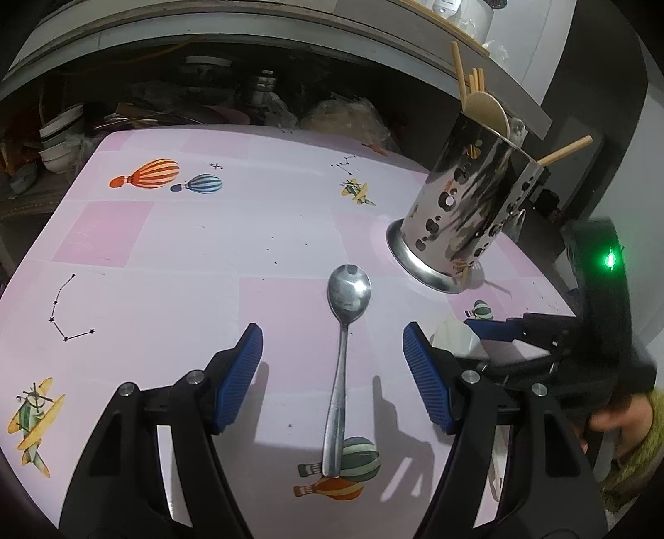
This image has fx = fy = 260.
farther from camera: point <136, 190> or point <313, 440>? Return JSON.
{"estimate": "point <136, 190>"}
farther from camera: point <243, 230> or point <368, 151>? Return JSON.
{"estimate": "point <368, 151>"}
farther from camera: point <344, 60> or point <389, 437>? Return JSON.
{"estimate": "point <344, 60>"}
